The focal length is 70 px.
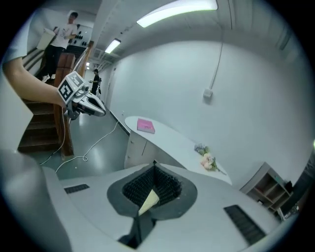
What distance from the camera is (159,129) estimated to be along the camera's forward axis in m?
0.798

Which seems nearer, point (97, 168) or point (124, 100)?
point (97, 168)

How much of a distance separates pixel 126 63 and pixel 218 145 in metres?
2.922

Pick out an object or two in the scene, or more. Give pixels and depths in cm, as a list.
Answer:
- table [173, 139]: 70.7 cm

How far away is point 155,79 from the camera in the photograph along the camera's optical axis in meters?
1.126

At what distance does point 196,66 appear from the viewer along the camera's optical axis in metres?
0.719

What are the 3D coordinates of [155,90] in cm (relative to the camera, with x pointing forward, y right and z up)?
(114.5, -2.8, 58.6)

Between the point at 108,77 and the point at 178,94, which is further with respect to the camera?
the point at 108,77

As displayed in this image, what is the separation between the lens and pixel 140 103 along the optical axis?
137.3cm

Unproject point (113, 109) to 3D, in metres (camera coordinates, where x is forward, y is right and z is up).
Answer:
(2.330, -1.532, 0.593)

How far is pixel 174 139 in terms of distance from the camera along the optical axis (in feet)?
2.313

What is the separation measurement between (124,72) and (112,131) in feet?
5.816

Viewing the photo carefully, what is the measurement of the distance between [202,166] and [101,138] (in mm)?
1654

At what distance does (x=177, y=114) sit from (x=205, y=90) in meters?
0.443

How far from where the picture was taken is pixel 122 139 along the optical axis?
59.61 inches

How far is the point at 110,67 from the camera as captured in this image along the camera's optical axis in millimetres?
2790

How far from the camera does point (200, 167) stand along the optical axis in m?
0.433

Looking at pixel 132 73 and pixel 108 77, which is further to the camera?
pixel 108 77
